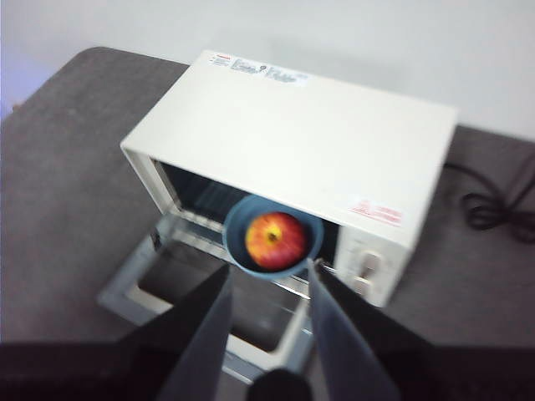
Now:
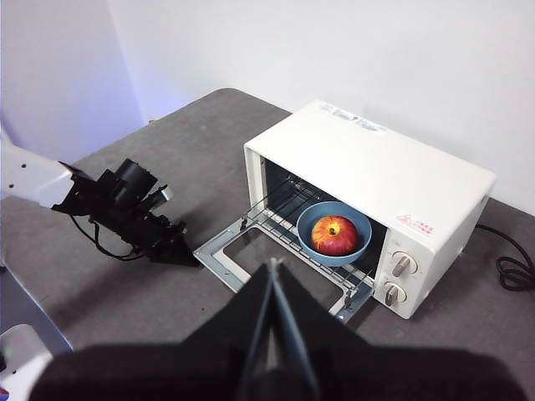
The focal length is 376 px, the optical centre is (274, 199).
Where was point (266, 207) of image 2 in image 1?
[181, 208]
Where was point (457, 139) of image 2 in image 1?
[387, 62]
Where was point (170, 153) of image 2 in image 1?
[37, 159]
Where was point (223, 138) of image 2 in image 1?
[103, 120]
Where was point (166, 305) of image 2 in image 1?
hidden
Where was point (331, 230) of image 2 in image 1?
[270, 236]
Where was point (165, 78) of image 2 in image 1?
[9, 50]
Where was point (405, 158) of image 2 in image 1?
[339, 114]
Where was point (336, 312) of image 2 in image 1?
[299, 320]
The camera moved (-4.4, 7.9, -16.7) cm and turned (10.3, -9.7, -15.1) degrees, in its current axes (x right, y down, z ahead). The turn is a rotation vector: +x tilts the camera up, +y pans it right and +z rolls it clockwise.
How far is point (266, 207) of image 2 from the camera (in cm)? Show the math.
Match in image 1: (181, 208)
Lens distortion: small
Without the rotation = (181, 208) rotated by (-10.3, 9.7, 15.1) degrees = (237, 259)
Disparity in y = 259 - 207 = 52 px
Pixels from centre = 259 - 199 = 60 px
Depth = (focal length × move down - pixels from centre × move ahead) / disparity = (376 × 7.9 - 60 × (-16.7)) / 52 = (2970.4 - (-1002)) / 52 = 3972.4 / 52 = 76.4 cm
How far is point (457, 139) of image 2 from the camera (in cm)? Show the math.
Match in image 1: (387, 62)
Lens distortion: small
Without the rotation = (387, 62) rotated by (-10.3, 9.7, 15.1) degrees = (479, 170)
Disparity in y = 170 - 139 = 31 px
Pixels from centre = 170 - 199 = -29 px
Depth = (focal length × move down - pixels from centre × move ahead) / disparity = (376 × 7.9 - (-29) × (-16.7)) / 31 = (2970.4 - 484.3) / 31 = 2486.1 / 31 = 80.2 cm
